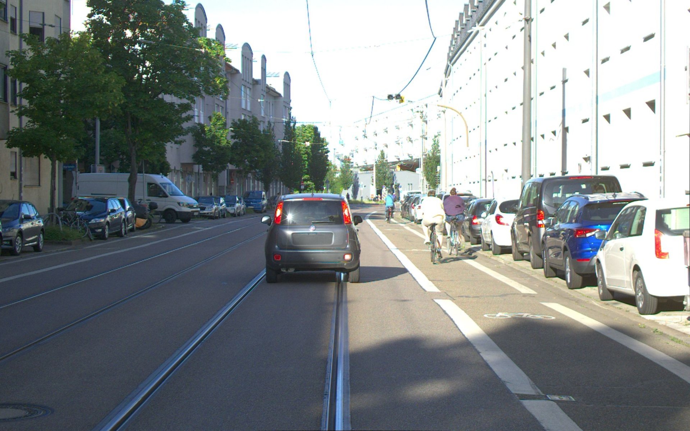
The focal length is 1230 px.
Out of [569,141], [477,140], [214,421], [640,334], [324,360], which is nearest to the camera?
[214,421]

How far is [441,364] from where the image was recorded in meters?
10.9

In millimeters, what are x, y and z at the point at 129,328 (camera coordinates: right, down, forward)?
(-2364, 1293, 13653)

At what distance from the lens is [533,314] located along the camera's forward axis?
15.7 meters

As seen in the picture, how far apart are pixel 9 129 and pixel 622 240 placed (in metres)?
27.7

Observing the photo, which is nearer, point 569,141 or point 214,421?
point 214,421

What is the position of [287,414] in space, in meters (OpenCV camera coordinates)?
(-0.38, 1.38, 8.42)

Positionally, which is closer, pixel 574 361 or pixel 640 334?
pixel 574 361

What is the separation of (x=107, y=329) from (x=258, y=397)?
4.75 meters

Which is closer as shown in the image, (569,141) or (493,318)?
(493,318)

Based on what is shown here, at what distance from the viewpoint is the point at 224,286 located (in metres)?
19.5

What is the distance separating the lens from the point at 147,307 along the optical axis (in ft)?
52.9

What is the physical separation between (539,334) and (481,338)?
0.85 meters

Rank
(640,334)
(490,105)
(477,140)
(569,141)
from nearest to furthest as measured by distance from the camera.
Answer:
1. (640,334)
2. (569,141)
3. (490,105)
4. (477,140)

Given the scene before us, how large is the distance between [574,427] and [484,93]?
63.4 metres

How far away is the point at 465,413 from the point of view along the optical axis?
336 inches

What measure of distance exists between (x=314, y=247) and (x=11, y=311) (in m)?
5.83

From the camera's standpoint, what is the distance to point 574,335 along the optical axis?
1334 cm

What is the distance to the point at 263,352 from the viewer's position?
1163 centimetres

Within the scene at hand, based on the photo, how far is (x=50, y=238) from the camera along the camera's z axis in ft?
114

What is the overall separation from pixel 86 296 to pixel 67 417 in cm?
986

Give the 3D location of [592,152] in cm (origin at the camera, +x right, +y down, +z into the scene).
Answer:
(786, -182, 3875)

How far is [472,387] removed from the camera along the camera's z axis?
9626 mm
